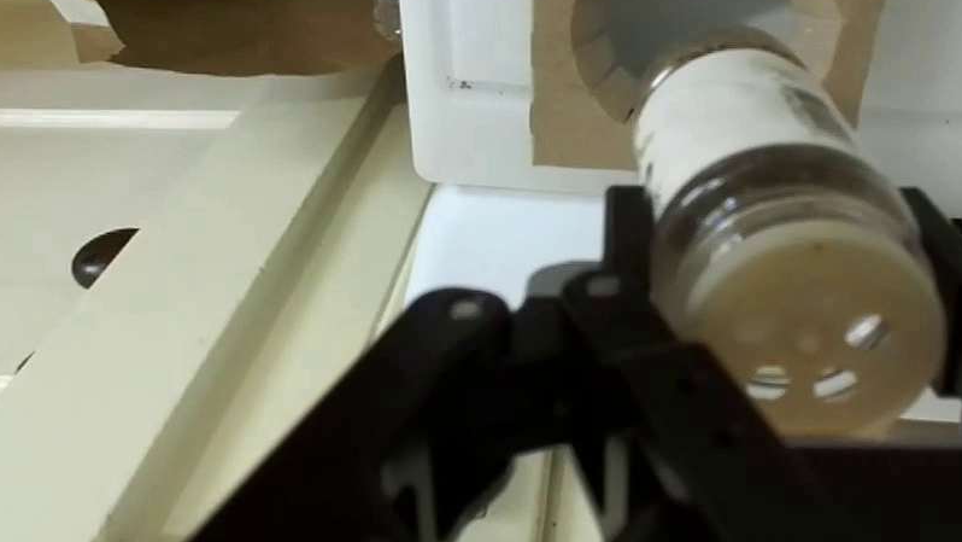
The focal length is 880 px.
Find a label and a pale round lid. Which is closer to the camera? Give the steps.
Label: at (739, 100), depth ≈ 17.1 cm
Pale round lid: at (814, 312), depth ≈ 13.3 cm
Depths: 13.3 < 17.1
Closer to the camera: pale round lid
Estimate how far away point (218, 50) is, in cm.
57.4
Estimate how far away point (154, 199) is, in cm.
80.3
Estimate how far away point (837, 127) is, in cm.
16.5
